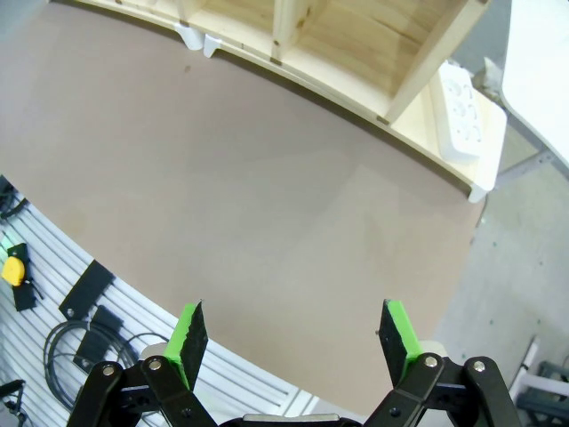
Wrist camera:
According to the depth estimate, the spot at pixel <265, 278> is 463 mm from the camera.
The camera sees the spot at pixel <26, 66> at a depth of 502 mm.
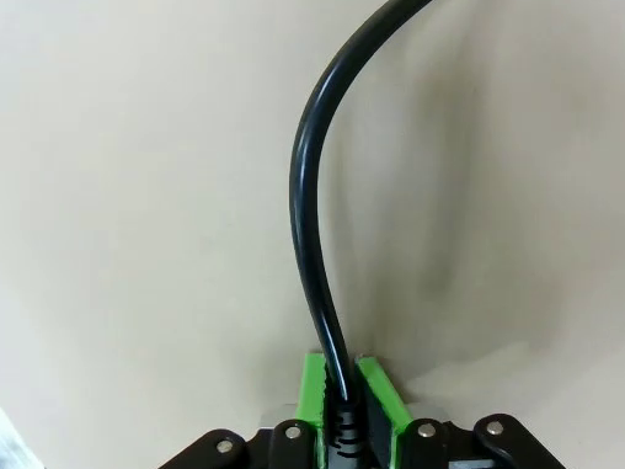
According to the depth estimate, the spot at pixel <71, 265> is 172 mm from the camera.
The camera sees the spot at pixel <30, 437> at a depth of 233 mm.
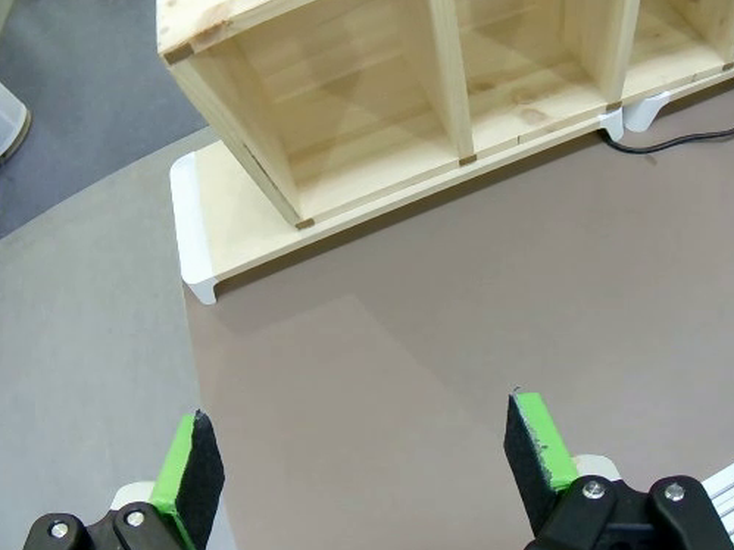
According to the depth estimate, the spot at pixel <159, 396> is 1490 mm from the camera.
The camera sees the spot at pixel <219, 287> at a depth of 654 mm.
